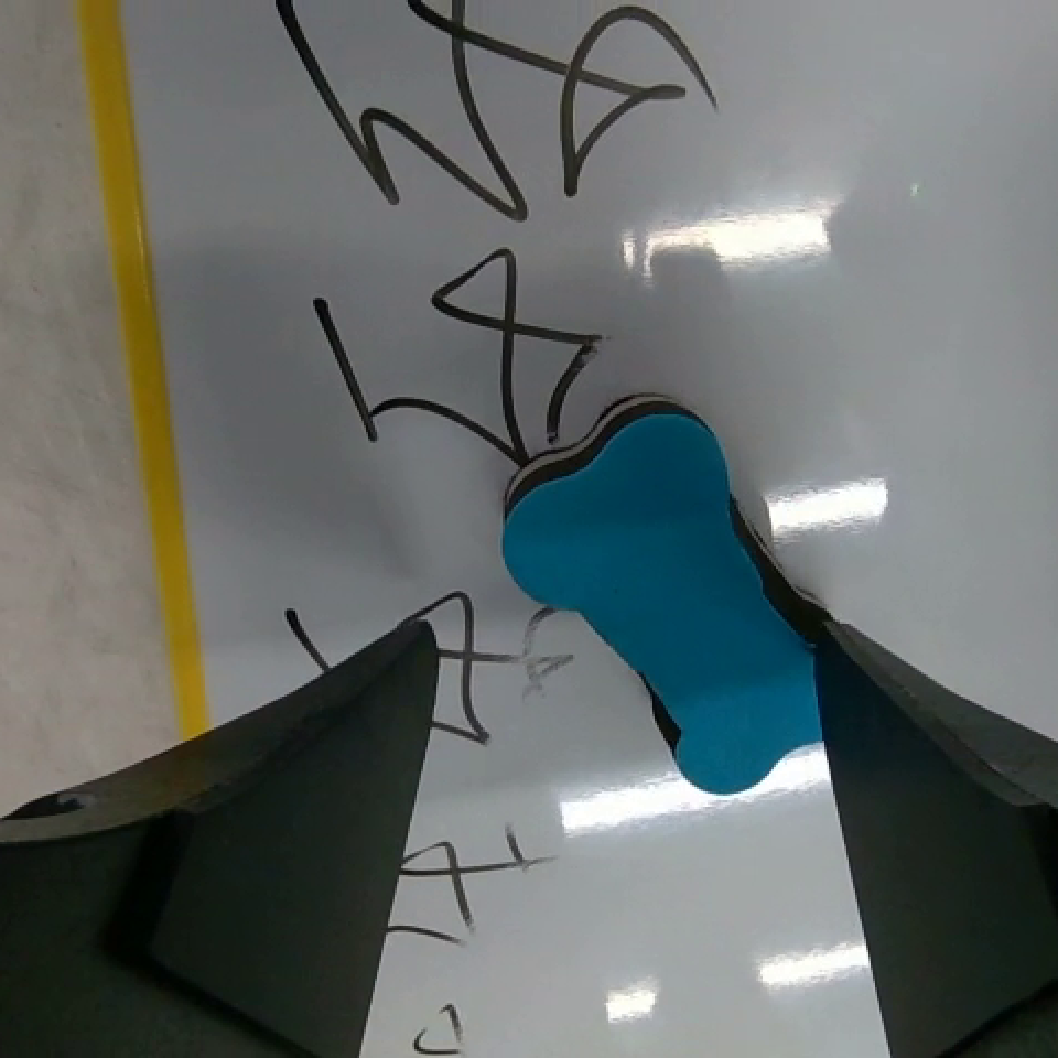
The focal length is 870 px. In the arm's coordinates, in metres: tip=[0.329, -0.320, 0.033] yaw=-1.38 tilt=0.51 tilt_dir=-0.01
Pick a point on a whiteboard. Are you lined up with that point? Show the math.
Whiteboard: pixel (959, 254)
Going straight down, the gripper lands at: (624, 642)
Gap right in the picture ≈ 0.060 m
Gap up in the picture ≈ 0.062 m
Picture right, in the arm's axes = (cos(yaw), sin(yaw)) = (cos(-1.38), sin(-1.38)) = (0.190, -0.982)
Picture up, in the arm's axes = (-sin(yaw), cos(yaw)) = (0.982, 0.190)
Move = gap right × picture right + gap up × picture up = 0.060 × (0.190, -0.982) + 0.062 × (0.982, 0.190) = (0.072, -0.047) m
New position = tip + move = (0.329, -0.320) + (0.072, -0.047) = (0.401, -0.367) m
Distance to move = √(0.072² + (-0.047)²) = 0.086 m
Lined up (within 0.02 m)? 0.086 ≥ 0.02, so no
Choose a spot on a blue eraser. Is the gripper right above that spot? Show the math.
Blue eraser: pixel (624, 534)
Going straight down, the gripper lands at: (624, 642)
Gap right in the picture ≈ -0.001 m
Gap up in the picture ≈ 0.022 m
Picture right, in the arm's axes = (cos(yaw), sin(yaw)) = (cos(-1.38), sin(-1.38)) = (0.190, -0.982)
Picture up, in the arm's axes = (-sin(yaw), cos(yaw)) = (0.982, 0.190)
Move = gap right × picture right + gap up × picture up = -0.001 × (0.190, -0.982) + 0.022 × (0.982, 0.190) = (0.021, 0.005) m
New position = tip + move = (0.329, -0.320) + (0.021, 0.005) = (0.350, -0.315) m
Distance to move = √(0.021² + 0.005²) = 0.022 m
Lined up (within 0.02 m)? 0.022 ≥ 0.02, so no
